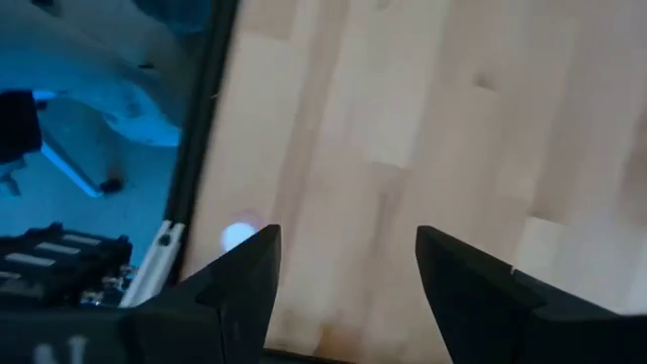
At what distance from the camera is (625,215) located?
34.8 cm

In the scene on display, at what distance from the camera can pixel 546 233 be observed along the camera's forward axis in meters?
0.343

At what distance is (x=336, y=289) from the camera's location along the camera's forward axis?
33.4 centimetres

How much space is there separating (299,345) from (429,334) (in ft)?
0.448

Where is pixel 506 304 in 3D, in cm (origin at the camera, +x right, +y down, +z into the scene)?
(3.6, 2.5, 6.5)

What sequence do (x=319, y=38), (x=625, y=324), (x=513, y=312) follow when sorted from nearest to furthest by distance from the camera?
(x=625, y=324) < (x=513, y=312) < (x=319, y=38)

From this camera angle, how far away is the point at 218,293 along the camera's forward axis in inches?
2.39

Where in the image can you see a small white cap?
(238, 236)

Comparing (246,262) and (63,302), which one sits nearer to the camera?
(246,262)

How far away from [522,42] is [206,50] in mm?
306

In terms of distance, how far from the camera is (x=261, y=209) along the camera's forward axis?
0.321 m

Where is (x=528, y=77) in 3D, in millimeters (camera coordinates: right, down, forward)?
(205, -102, 327)

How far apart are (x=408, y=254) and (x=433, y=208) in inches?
2.07

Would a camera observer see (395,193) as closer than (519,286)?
No

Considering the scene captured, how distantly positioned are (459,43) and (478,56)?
0.90 inches

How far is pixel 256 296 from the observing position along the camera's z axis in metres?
0.073

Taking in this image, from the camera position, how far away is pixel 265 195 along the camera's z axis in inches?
12.61

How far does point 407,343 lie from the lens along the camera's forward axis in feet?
1.130
